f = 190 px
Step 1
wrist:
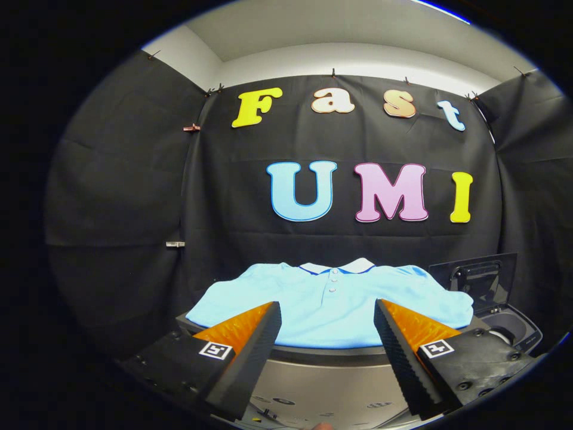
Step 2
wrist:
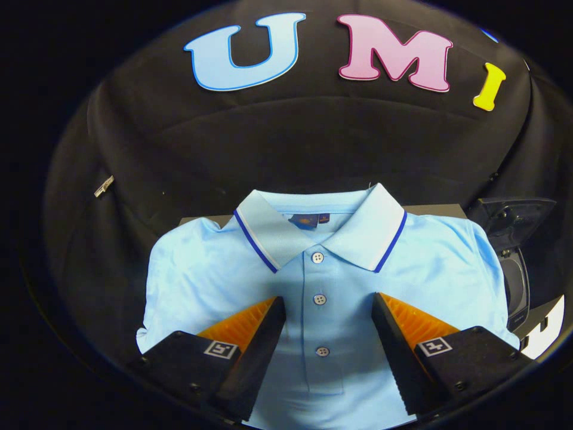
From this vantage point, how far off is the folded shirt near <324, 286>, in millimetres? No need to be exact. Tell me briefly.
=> I'd say 134 mm.
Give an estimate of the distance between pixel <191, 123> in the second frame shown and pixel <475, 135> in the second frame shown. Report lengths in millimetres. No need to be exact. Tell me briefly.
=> 1048 mm or so.
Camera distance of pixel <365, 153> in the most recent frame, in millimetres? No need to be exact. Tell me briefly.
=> About 589 mm from the camera.
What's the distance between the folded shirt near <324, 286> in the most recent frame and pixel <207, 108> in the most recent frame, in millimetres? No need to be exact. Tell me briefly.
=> 596 mm
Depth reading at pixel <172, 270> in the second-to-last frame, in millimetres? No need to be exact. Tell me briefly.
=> 844 mm, roughly.
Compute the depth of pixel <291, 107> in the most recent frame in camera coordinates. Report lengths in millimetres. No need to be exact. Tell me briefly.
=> Close to 469 mm.
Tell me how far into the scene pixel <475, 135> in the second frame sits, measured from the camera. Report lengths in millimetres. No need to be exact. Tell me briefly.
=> Pixel <475, 135> in the second frame sits about 409 mm away.
